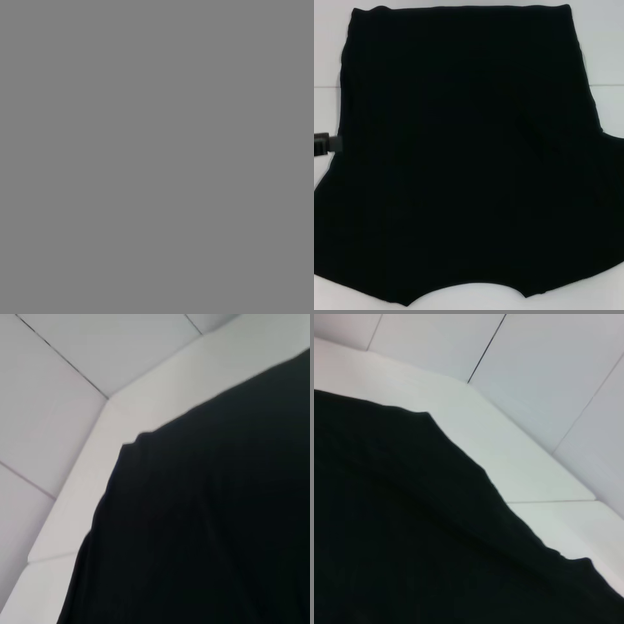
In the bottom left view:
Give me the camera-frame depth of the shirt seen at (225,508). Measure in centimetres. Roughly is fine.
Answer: That's 52 cm.
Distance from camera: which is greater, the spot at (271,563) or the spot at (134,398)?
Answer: That's the spot at (134,398).
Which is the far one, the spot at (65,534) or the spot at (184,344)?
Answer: The spot at (184,344), by depth.
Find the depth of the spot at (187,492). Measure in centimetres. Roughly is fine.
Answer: Estimated at 60 cm.
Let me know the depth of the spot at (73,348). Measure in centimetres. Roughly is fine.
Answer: The camera is 116 cm from the spot at (73,348).
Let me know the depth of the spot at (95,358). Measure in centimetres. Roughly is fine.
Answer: It's 118 cm away.
